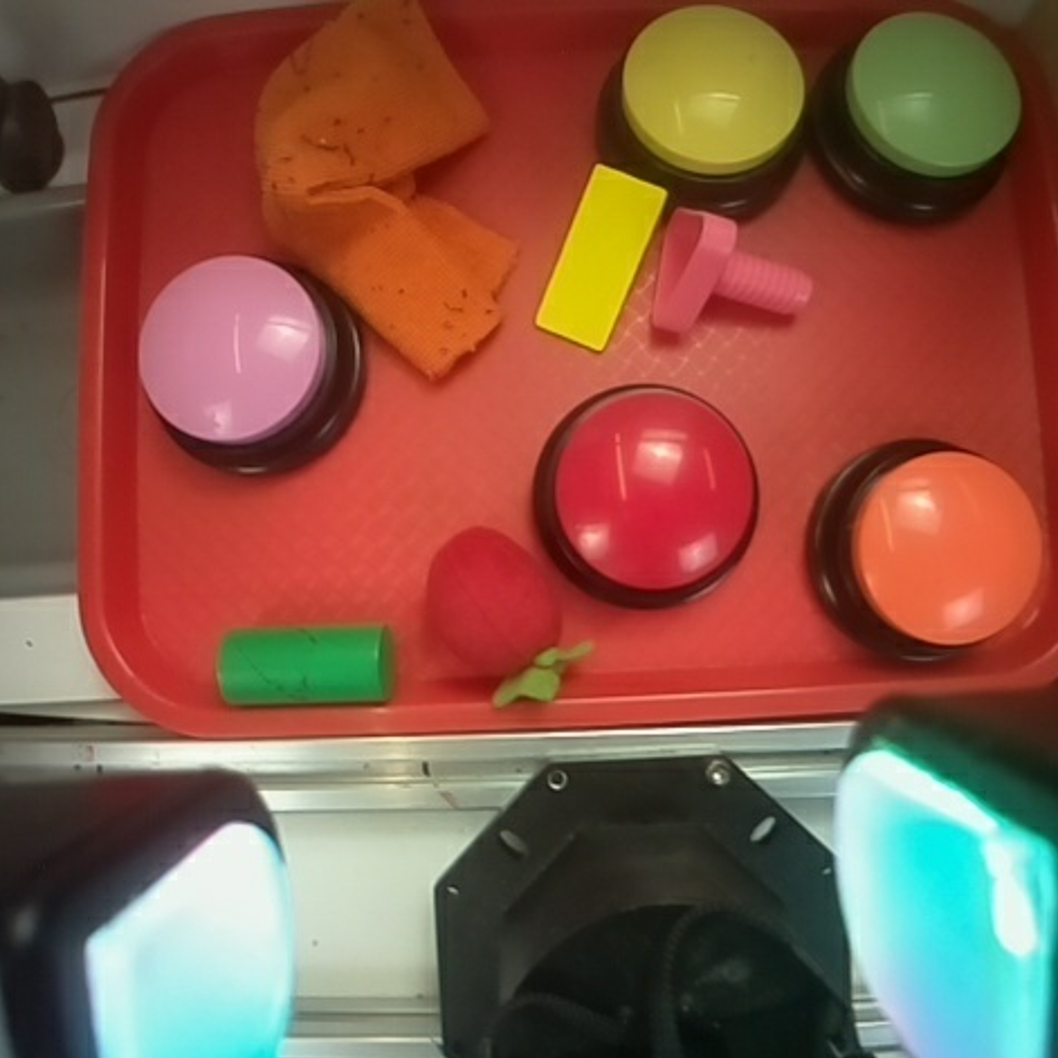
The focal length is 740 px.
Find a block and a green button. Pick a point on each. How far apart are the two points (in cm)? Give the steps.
Block: pixel (302, 668), depth ≈ 27.0 cm
Green button: pixel (928, 102), depth ≈ 28.1 cm
Difference in the image plane ≈ 32.7 cm
Depth difference = 28.1 - 27.0 = 1.1 cm
Straight-line distance = √(difference in the image plane² + depth difference²) = √(32.7² + 1.1²) = 32.7 cm
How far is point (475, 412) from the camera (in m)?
0.300
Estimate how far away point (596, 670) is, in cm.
29.4
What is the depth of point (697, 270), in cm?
27.8
